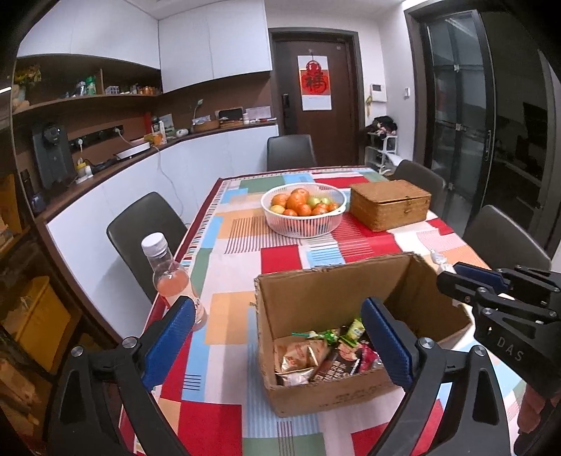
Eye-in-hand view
Now find how far the closed wicker box near (389, 203) is from the brown door near (316, 84).
2084 millimetres.
What's the depth of the brown door near (316, 84) in this frame?
1890 millimetres.
What's the camera depth reading for the closed wicker box near (389, 203)?
535 millimetres.
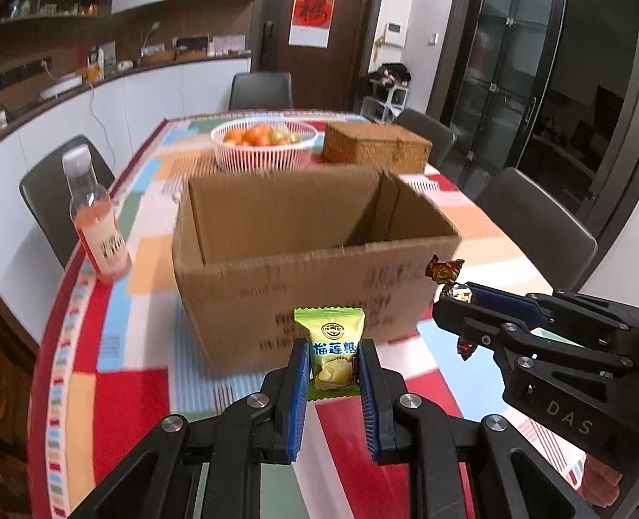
Now find how far the spot at (394, 147) is from the cardboard box near (314, 280).
540 millimetres.
What's the depth of the cardboard box near (314, 280) in this frame?
199 millimetres.
What's the camera depth reading for the spot at (268, 121)?
719 millimetres.
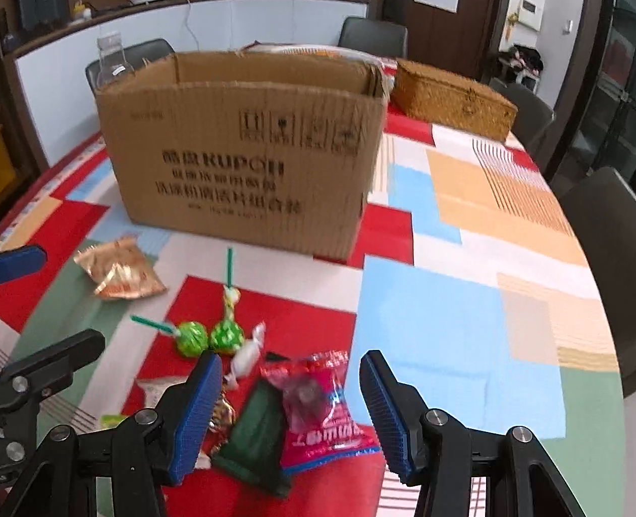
Now find how far the spot at (328, 300) is from the orange packet near (121, 269).
172 millimetres.
What's the depth of the red-pink packet near (322, 405) in this frame?
158 millimetres.
What's the camera depth reading for the open cardboard box near (246, 153)?
210 millimetres.
